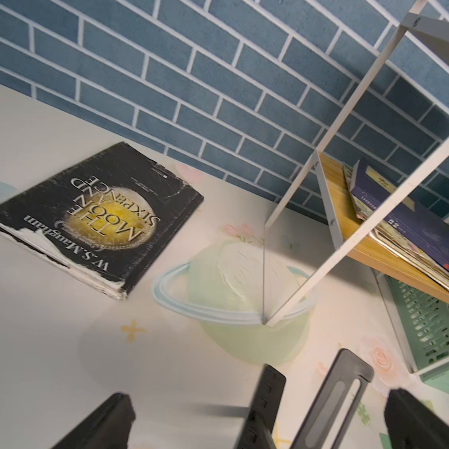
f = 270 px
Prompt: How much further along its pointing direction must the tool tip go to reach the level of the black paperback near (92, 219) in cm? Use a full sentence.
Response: Moving straight along its axis, the tool tip reaches the level of the black paperback near (92, 219) after 23.3 cm.

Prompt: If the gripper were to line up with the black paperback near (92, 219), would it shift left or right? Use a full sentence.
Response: From the hand's current position, the black paperback near (92, 219) is to the left.

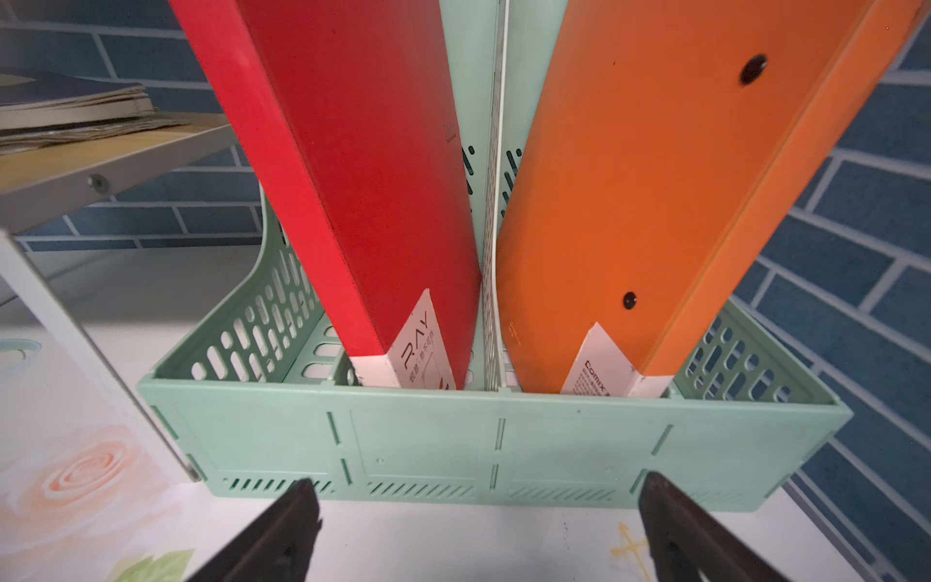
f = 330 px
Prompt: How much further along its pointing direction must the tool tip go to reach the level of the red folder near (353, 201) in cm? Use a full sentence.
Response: Moving straight along its axis, the tool tip reaches the level of the red folder near (353, 201) after 7.4 cm.

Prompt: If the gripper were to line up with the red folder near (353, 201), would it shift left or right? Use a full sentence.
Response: From the hand's current position, the red folder near (353, 201) is to the left.

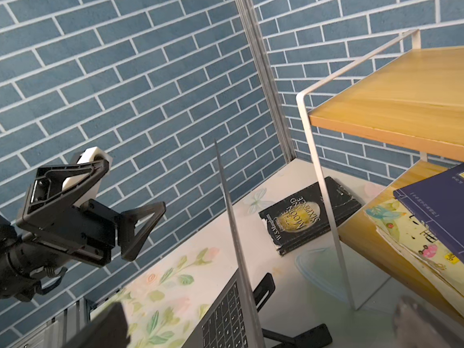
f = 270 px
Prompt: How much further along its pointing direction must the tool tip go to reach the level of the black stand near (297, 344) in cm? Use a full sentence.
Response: Moving straight along its axis, the tool tip reaches the level of the black stand near (297, 344) after 20.5 cm.

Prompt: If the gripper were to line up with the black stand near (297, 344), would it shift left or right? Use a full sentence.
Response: From the hand's current position, the black stand near (297, 344) is to the right.

